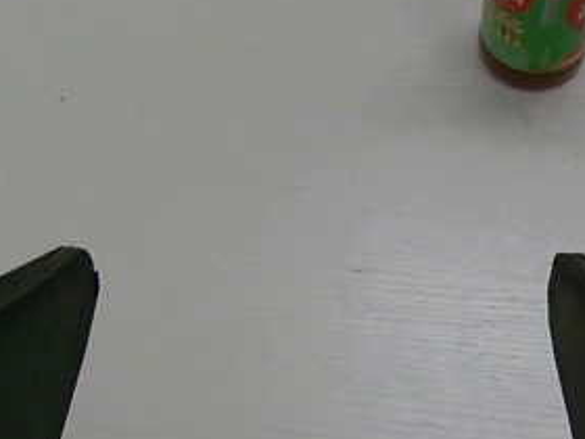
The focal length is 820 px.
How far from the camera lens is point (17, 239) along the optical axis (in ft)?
1.320

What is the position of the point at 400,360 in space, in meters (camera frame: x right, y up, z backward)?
(0.046, -0.060, -0.352)

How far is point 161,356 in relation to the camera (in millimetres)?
369

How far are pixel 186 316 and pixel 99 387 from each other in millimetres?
48

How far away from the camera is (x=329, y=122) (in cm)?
40.3

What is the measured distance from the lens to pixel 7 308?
0.393ft

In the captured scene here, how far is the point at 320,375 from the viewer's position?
0.355 m

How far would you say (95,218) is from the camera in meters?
0.401

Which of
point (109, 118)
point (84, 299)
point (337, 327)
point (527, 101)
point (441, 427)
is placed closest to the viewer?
point (84, 299)

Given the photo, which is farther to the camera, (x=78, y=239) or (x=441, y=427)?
(x=78, y=239)

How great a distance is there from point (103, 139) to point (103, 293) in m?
0.082

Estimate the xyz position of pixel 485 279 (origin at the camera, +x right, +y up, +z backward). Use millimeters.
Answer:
(86, -26, -360)

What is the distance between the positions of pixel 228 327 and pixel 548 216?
152 millimetres

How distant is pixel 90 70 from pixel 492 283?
0.768ft

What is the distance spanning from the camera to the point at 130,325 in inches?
14.84

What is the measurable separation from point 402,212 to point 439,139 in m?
0.042

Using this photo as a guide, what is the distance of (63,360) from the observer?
142mm

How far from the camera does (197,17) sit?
17.29 inches

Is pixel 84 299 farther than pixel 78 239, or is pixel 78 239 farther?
pixel 78 239

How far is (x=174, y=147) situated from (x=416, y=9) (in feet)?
0.473

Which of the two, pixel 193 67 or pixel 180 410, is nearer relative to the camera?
pixel 180 410

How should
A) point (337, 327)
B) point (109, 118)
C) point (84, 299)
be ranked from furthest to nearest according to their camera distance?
point (109, 118)
point (337, 327)
point (84, 299)

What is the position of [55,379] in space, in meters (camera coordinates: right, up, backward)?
(-0.039, -0.026, -0.139)
